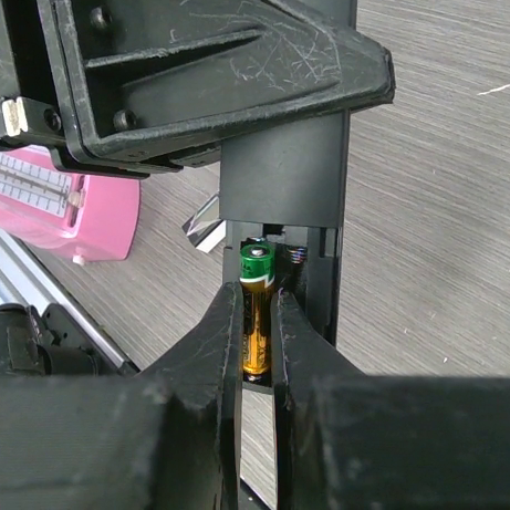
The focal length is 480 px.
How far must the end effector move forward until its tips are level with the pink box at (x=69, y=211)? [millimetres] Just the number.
242
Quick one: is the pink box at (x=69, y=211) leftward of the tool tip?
yes
